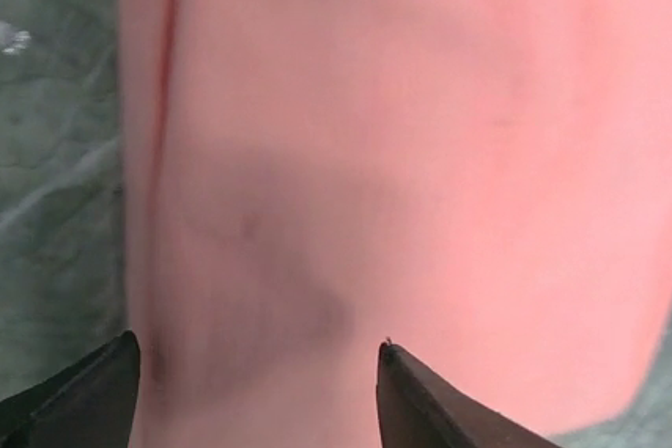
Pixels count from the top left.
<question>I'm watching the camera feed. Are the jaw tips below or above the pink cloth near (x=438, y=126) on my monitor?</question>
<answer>Below</answer>
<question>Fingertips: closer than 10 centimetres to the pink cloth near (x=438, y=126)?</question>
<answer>Yes</answer>
